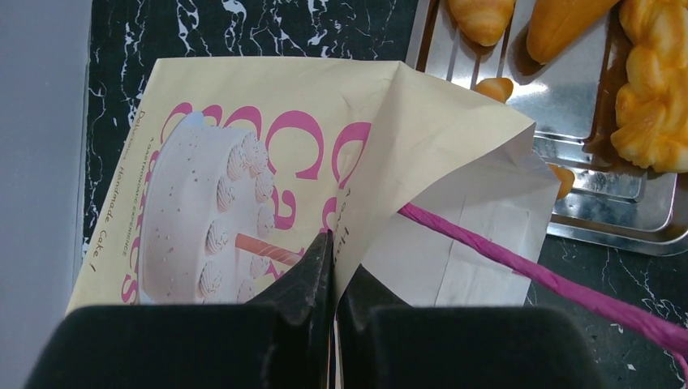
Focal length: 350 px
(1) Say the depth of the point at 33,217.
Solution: The point at 33,217 sits about 36.0 cm away.
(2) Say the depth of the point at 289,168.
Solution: The point at 289,168 sits about 16.0 cm away.
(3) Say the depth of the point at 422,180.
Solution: The point at 422,180 sits about 10.1 cm away.
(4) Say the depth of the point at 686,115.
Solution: The point at 686,115 sits about 26.7 cm away.
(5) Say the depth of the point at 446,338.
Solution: The point at 446,338 sits about 3.2 cm away.
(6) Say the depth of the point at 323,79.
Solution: The point at 323,79 sits about 16.1 cm away.
